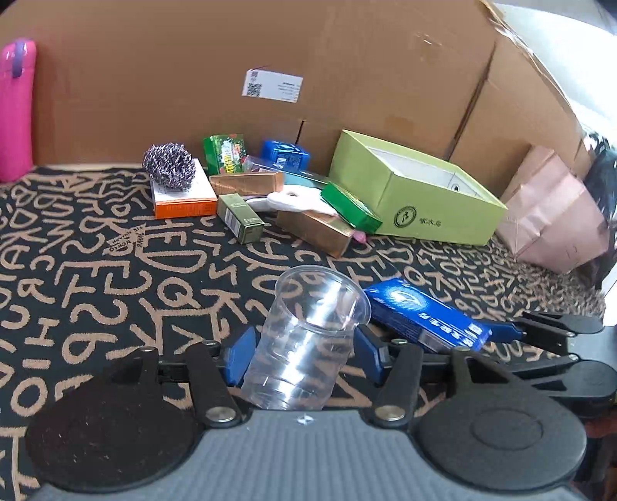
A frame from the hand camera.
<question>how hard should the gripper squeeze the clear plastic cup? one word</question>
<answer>gently</answer>
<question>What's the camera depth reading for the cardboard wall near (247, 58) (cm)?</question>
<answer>30.4</answer>
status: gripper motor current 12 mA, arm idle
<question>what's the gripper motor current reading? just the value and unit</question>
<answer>12 mA</answer>
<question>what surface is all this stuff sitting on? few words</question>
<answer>dark fabric printed with letters</answer>
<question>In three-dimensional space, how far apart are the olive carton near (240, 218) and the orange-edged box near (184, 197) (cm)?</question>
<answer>6.7</answer>
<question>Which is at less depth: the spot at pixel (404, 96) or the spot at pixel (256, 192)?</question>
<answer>spot at pixel (256, 192)</answer>
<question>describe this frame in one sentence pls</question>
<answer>A gripper has a clear plastic cup between its jaws, with a pile of small boxes and an open lime-green box in front of a cardboard wall.</answer>
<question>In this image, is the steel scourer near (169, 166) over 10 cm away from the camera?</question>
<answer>Yes.</answer>
